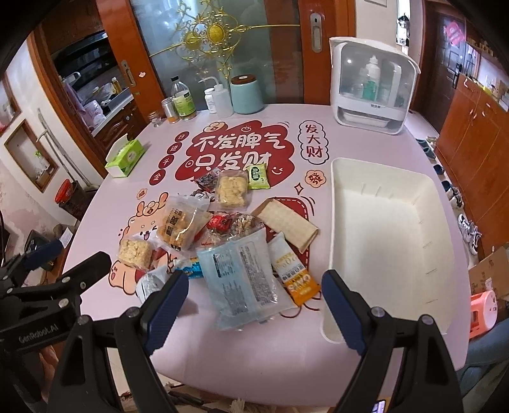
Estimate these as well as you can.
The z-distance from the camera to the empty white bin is 320 mm.
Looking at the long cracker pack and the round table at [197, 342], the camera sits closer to the round table.
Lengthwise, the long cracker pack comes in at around 125 mm.
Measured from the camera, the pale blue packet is 295 mm away.
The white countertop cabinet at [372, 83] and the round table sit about 763 mm from each other.
